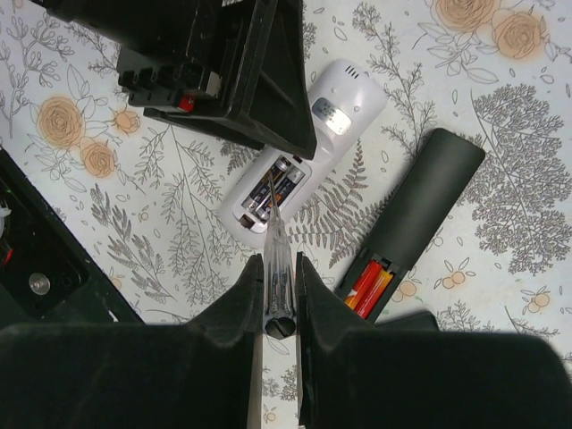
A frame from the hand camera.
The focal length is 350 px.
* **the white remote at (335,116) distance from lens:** 8.9 inches
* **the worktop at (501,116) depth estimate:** 9.1 inches
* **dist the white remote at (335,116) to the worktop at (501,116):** 4.4 inches
